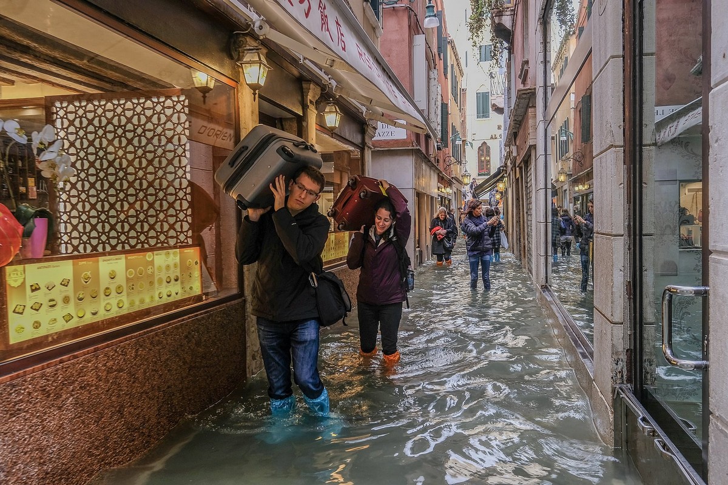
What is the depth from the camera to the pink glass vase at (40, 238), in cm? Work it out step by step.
Edges: (41, 217), (35, 258)
Actual size across the line of sight ≈ 25.2 cm
Apparent size = √((41 - 35)² + (258 - 217)²) = 41 px
Focal length ≈ 520 px
Depth = focal length × actual size / apparent size = 520 × 25.2 / 41 = 319.6 cm
